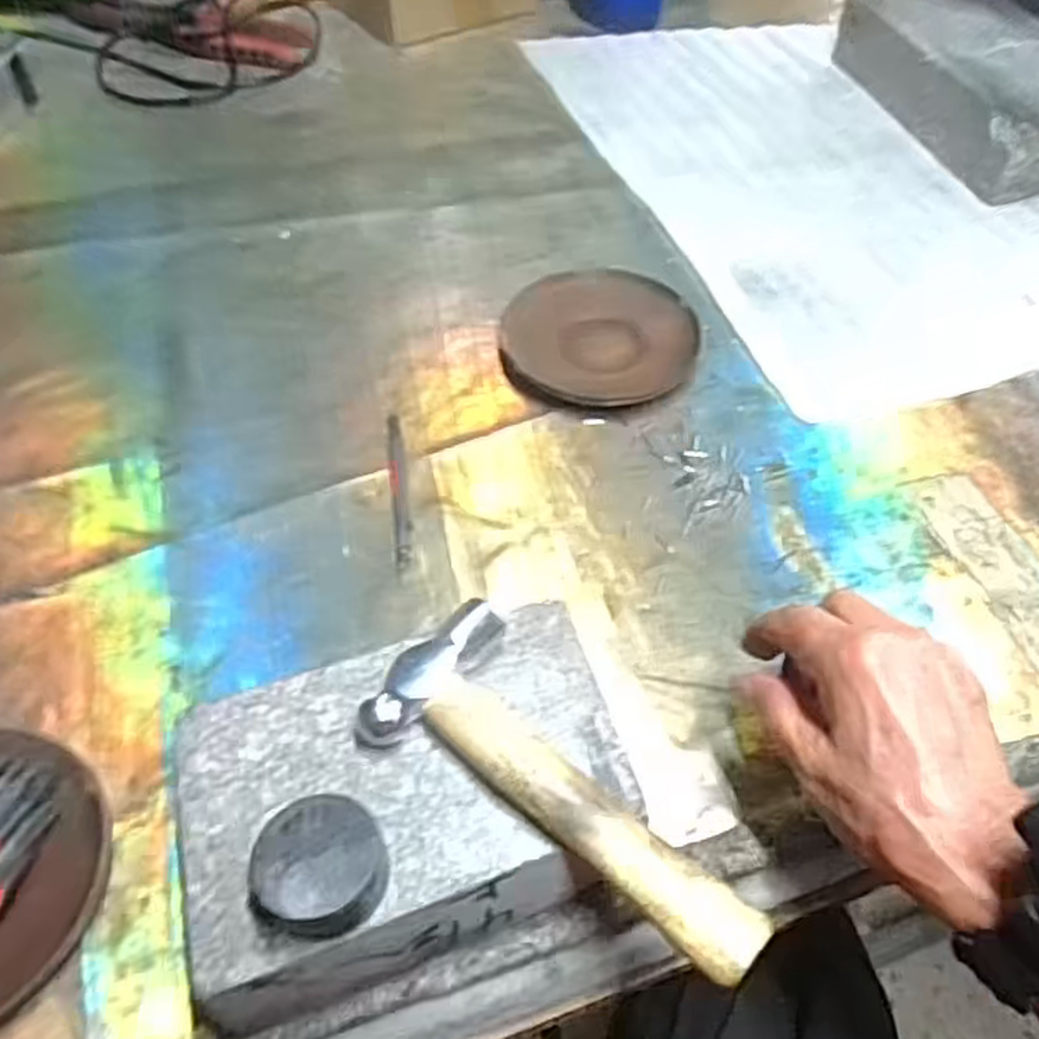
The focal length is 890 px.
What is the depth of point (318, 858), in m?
0.263
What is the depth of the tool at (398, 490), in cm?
45.3
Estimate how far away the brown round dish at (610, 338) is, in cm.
52.0
